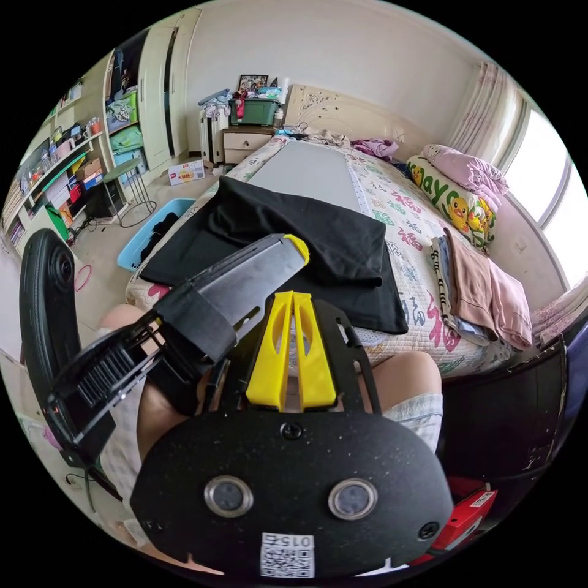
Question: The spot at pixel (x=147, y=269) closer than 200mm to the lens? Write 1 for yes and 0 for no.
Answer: 0

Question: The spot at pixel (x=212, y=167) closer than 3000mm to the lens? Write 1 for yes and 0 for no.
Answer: 1

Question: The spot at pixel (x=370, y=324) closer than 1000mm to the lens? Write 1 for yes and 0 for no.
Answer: 1

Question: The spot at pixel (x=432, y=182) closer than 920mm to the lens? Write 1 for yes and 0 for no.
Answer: 0

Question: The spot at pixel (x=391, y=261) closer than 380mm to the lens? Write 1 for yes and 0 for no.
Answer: 0

